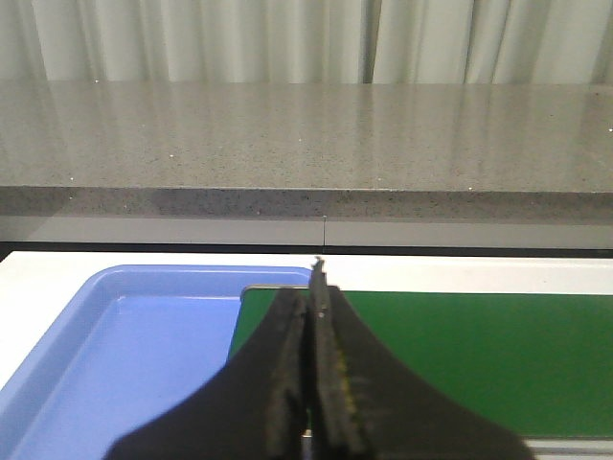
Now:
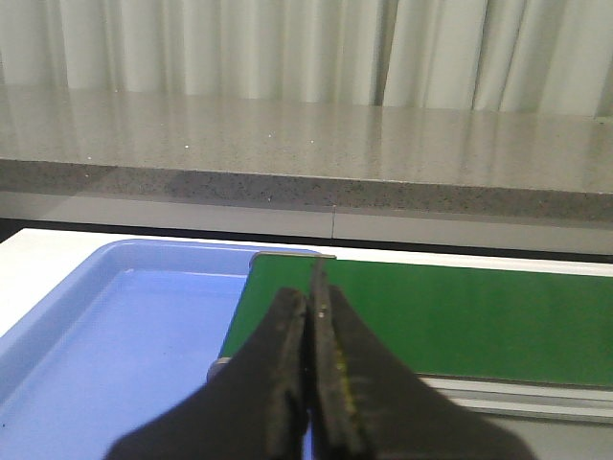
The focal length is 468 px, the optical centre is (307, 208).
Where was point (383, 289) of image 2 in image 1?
[375, 325]
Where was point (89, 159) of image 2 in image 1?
[72, 180]
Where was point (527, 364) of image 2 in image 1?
[517, 412]
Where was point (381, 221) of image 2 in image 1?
[373, 228]
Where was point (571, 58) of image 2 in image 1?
[565, 26]
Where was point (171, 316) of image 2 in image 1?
[166, 350]
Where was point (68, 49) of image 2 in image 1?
[43, 41]
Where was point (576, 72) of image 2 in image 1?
[570, 40]
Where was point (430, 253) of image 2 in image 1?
[423, 257]
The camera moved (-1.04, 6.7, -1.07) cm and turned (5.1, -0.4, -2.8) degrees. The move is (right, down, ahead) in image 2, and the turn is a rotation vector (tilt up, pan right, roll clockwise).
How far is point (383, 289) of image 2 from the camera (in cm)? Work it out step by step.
In image 1: (375, 325)
Lens distortion: small
With the camera's turn undone = (375, 325) rotated by (-5.1, 0.4, 2.8) degrees = (373, 374)
Disparity in y = 374 - 289 = 85 px
Pixels from centre = 374 - 208 = 166 px
Depth = (focal length * move down - pixels from centre * move ahead) / disparity = (468 * 6.7 - 166 * (-1.07)) / 85 = (3135.6 - (-177.62)) / 85 = 3313.22 / 85 = 39.0 cm
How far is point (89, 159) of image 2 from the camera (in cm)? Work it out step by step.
In image 1: (72, 180)
Lens distortion: small
With the camera's turn undone = (72, 180) rotated by (-5.1, 0.4, 2.8) degrees = (77, 210)
Disparity in y = 210 - 159 = 51 px
Pixels from centre = 210 - 208 = 2 px
Depth = (focal length * move down - pixels from centre * move ahead) / disparity = (468 * 6.7 - 2 * (-1.07)) / 51 = (3135.6 - (-2.14)) / 51 = 3137.74 / 51 = 61.5 cm
